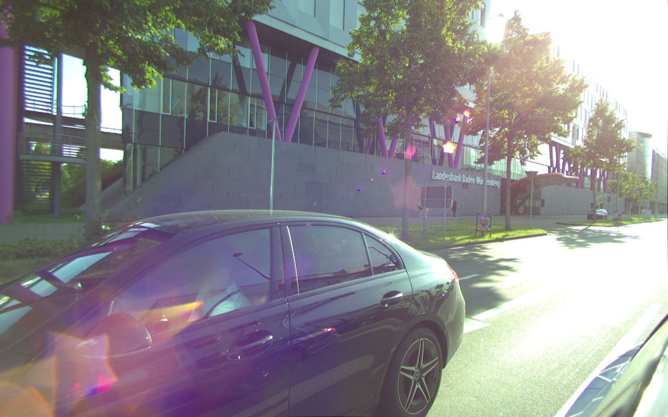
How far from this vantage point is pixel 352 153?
2663 centimetres

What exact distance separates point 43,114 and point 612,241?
1282 inches

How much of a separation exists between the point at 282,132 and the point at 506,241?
16.3 meters

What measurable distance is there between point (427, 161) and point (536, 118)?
59.8 feet

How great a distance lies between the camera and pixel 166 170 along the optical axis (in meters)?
18.7

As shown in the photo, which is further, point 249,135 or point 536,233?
point 249,135

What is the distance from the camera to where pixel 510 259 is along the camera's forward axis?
32.2ft

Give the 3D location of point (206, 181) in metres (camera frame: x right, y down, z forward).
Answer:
(-6.91, -1.24, 19.33)

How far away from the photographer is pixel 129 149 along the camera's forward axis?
2008cm

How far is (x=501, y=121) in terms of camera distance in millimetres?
19403

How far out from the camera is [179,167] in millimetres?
18419

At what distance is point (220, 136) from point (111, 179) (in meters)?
16.1

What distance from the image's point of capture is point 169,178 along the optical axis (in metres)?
18.1

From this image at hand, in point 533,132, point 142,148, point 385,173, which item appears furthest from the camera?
point 385,173

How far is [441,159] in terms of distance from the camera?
121 ft

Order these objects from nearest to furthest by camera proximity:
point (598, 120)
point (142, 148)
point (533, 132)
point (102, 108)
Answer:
point (102, 108)
point (533, 132)
point (142, 148)
point (598, 120)

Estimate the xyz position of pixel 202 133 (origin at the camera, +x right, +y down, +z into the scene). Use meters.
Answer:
(-7.85, -4.26, 21.40)

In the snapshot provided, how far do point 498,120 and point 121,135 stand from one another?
69.5 ft

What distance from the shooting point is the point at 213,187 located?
64.4 ft

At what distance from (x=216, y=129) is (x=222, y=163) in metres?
3.15

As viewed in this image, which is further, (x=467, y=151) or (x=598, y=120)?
(x=467, y=151)

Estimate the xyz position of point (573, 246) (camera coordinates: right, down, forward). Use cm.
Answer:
(930, 154, 1317)

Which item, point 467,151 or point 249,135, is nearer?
point 249,135
